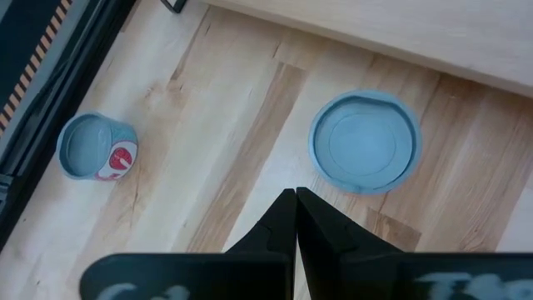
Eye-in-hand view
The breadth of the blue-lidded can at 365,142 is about 6.5 centimeters.
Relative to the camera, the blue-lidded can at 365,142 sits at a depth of 16.9 centimeters.
